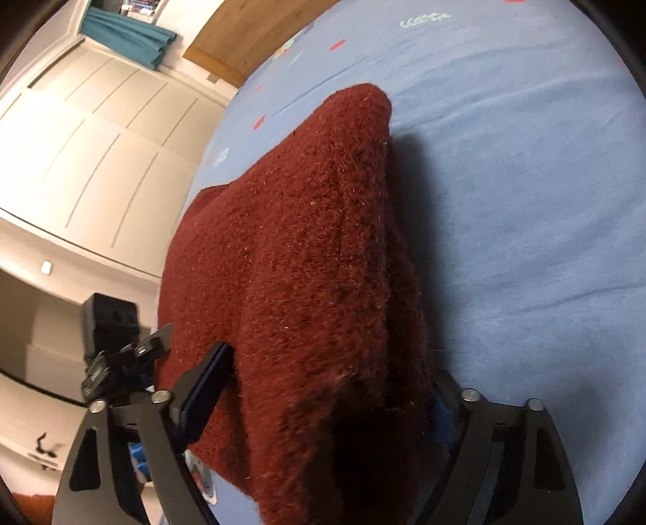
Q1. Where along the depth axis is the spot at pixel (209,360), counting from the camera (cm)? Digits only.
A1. 9.3

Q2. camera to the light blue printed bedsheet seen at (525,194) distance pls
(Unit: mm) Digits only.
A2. 89

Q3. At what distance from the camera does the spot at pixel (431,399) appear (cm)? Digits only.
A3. 7.8

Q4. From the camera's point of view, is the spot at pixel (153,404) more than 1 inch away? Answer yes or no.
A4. Yes

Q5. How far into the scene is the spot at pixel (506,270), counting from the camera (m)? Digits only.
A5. 0.090

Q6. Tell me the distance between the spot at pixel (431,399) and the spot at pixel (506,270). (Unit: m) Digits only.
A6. 0.066

